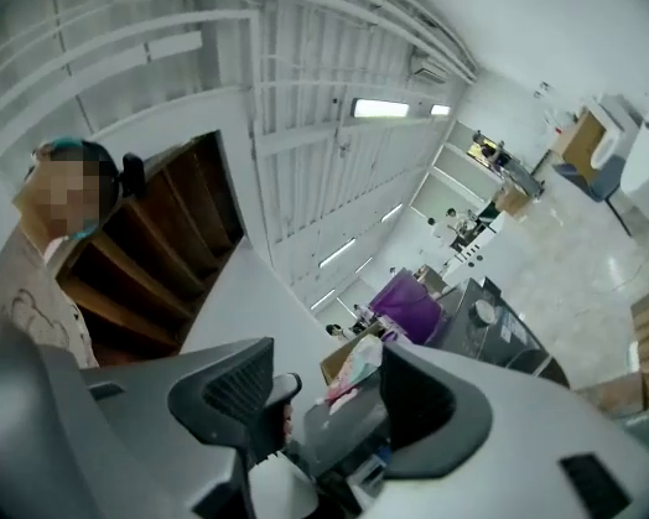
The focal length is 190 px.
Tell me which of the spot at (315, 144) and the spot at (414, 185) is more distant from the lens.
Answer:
the spot at (414, 185)
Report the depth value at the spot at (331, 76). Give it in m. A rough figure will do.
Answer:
1.4 m
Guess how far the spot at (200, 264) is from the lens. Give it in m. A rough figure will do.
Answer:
1.5 m
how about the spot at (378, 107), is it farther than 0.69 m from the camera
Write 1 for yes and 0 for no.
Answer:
1
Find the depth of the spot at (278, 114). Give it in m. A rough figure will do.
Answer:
1.4 m
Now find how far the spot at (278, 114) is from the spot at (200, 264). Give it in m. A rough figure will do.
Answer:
1.5 m
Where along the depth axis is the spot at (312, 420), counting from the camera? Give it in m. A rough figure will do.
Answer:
0.5 m
